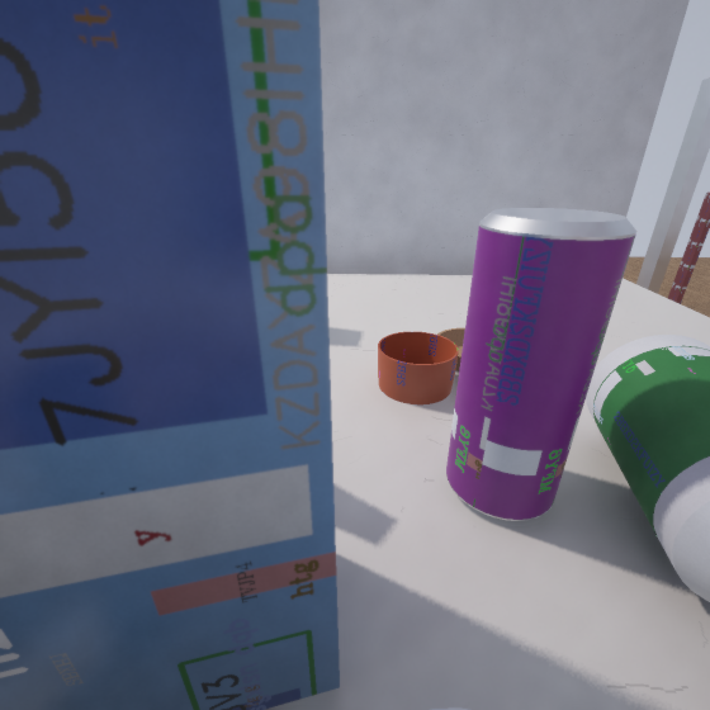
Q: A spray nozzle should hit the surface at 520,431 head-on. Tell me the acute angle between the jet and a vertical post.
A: 90 degrees
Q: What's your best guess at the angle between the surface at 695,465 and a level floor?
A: 58 degrees
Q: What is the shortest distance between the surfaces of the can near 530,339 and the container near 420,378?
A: 2 inches
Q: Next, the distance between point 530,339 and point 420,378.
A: 5 inches
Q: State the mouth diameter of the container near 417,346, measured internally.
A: 2 inches
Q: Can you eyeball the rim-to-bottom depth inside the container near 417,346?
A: 1 inch
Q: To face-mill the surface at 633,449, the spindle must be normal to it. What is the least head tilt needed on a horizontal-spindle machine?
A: 5 degrees
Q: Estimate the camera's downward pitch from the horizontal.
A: 26 degrees
